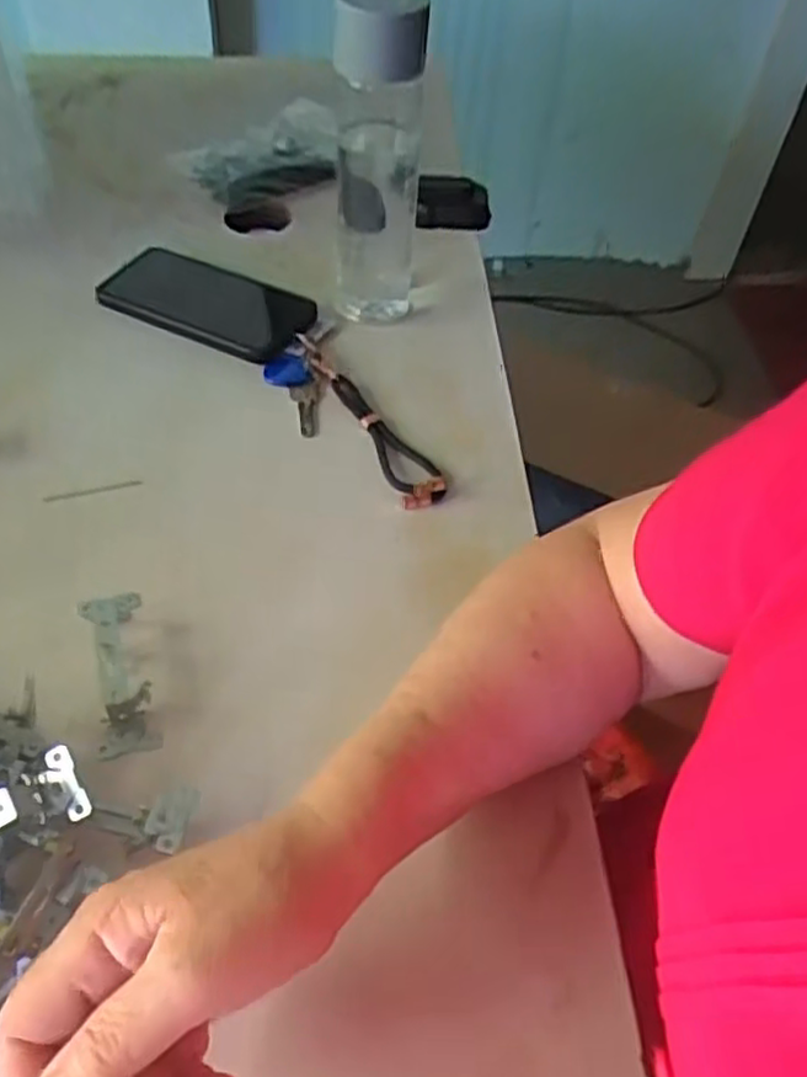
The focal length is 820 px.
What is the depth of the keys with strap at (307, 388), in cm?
56.8
